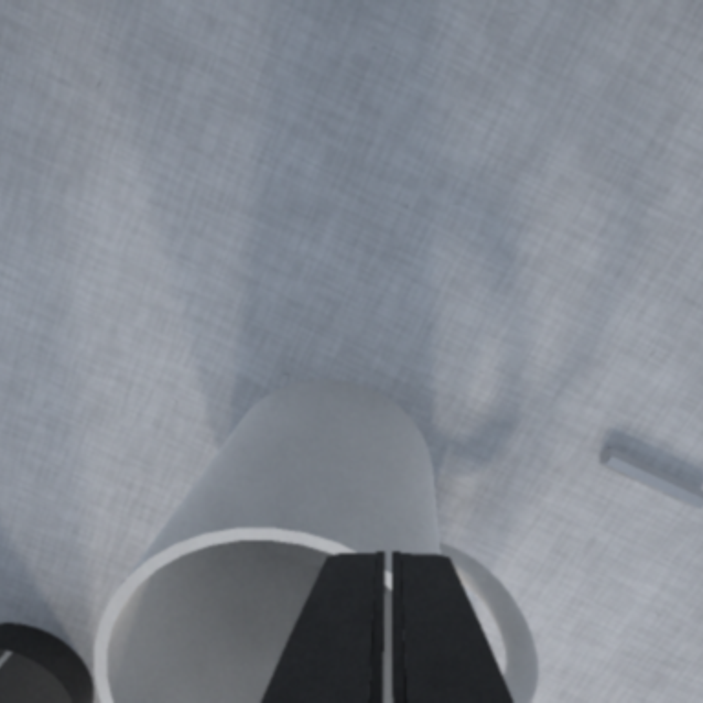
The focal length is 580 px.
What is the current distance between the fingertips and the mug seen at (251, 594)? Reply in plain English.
It measures 14.9 cm.
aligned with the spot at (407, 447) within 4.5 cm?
yes
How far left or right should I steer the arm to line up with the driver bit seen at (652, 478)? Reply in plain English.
That's 10.0 cm to the right.
